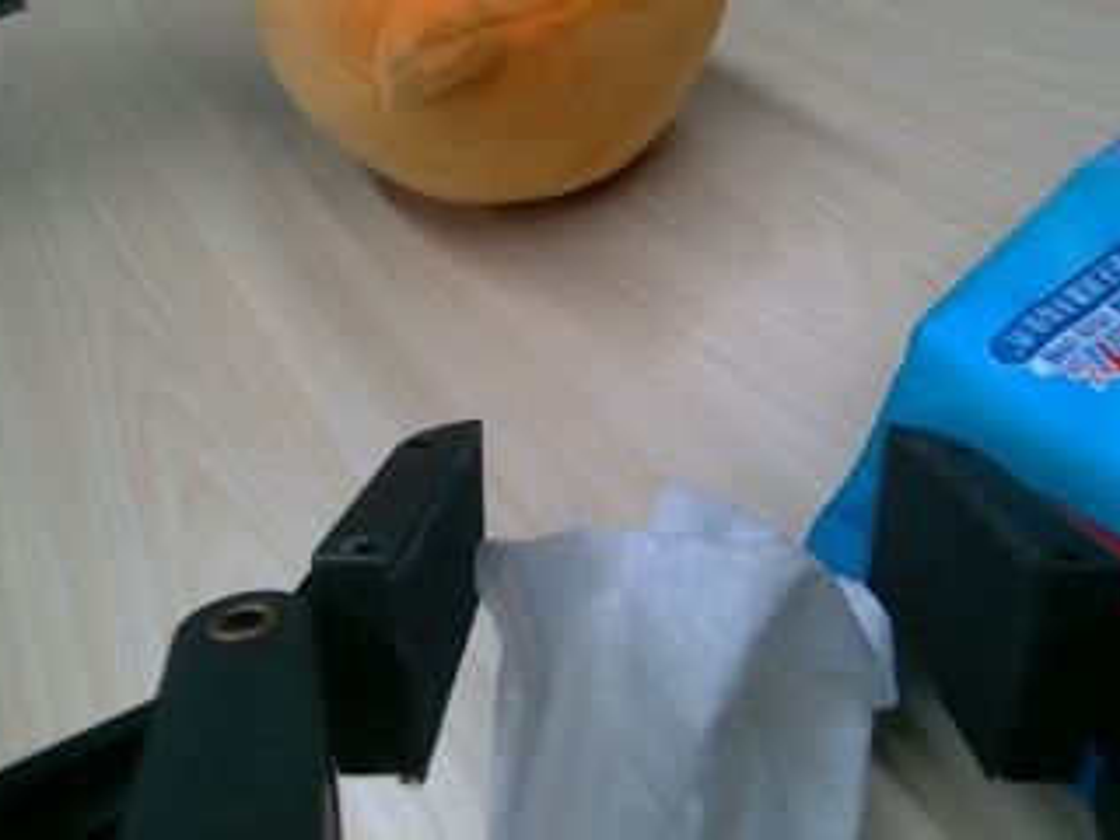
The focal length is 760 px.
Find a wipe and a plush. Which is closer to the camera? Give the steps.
Wipe: pixel (694, 673), depth ~ 8.4 cm
Plush: pixel (495, 96), depth ~ 19.4 cm
Depths: 8.4 < 19.4
Answer: wipe
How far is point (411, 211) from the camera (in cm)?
25.9
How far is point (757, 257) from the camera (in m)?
0.219
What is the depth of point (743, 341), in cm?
20.1
